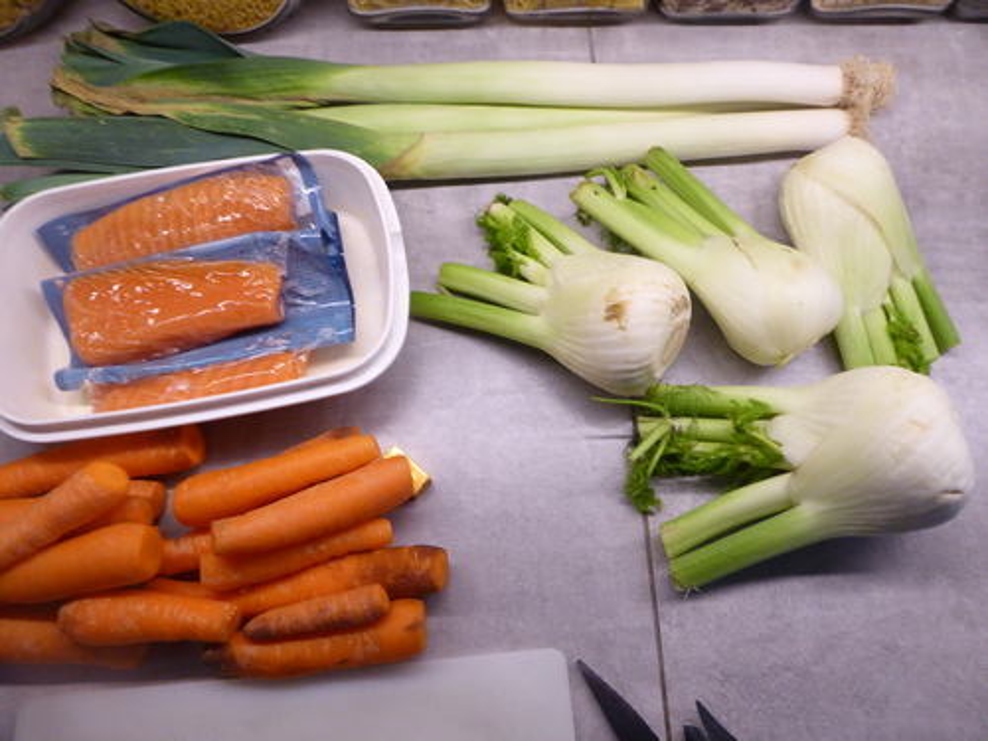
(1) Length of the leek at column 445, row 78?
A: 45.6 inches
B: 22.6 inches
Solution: B
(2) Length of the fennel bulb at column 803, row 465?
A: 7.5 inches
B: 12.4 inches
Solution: A
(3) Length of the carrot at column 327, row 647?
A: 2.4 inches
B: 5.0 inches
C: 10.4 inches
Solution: B
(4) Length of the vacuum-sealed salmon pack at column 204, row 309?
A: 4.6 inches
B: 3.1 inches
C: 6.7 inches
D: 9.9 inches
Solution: C
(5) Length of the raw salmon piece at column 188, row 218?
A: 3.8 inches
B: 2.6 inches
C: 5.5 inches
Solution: C
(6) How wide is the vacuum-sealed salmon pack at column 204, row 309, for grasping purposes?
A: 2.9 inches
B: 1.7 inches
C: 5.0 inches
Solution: A
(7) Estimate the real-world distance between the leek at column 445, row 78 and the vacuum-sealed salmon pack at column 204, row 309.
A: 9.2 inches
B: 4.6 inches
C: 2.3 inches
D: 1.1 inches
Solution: A
